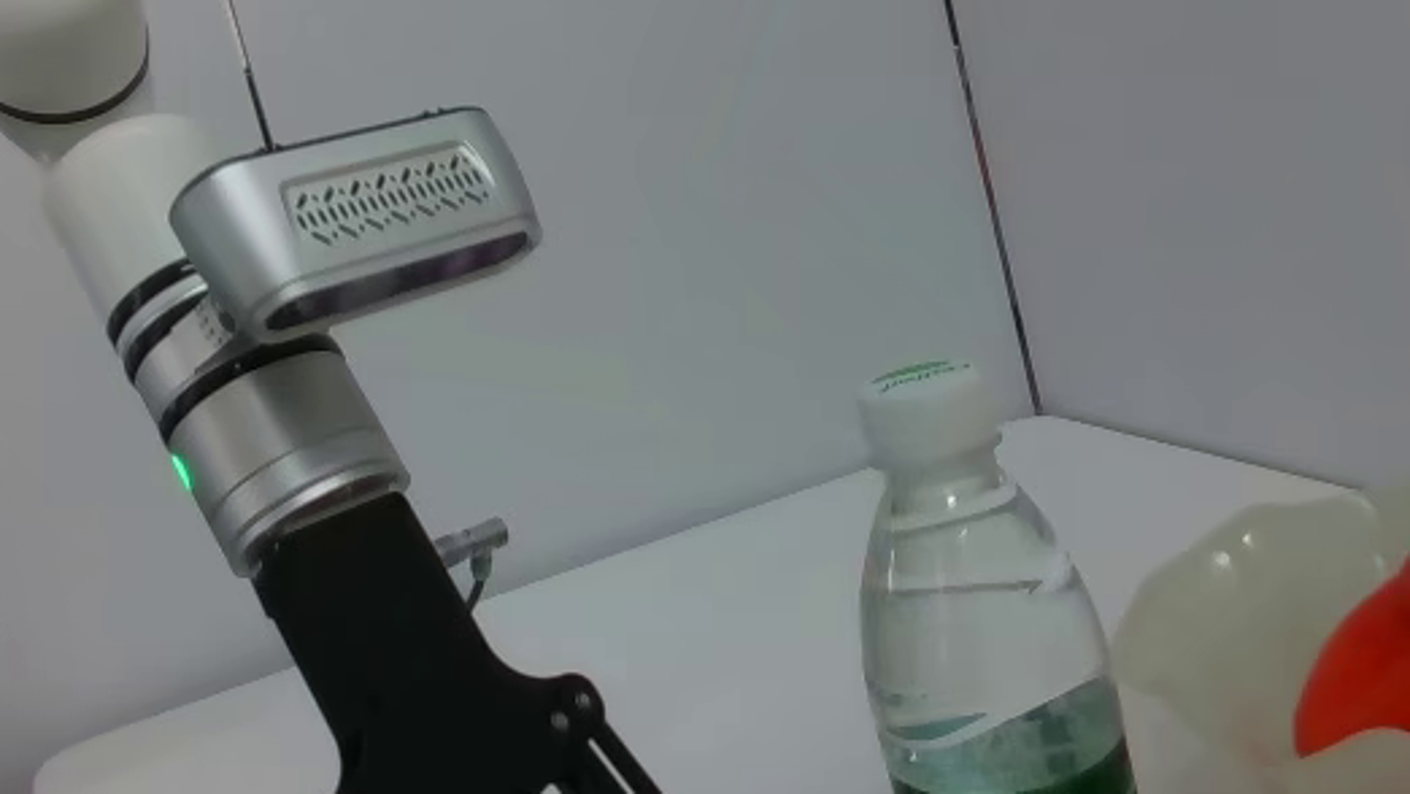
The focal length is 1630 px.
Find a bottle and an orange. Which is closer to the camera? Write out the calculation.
Bottle: at (992, 727), depth ≈ 39.1 cm
Orange: at (1397, 657), depth ≈ 47.1 cm
Comparison: 39.1 < 47.1
Closer: bottle
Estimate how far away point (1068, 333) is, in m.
0.96
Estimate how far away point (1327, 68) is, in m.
0.70
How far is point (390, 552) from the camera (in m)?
0.43
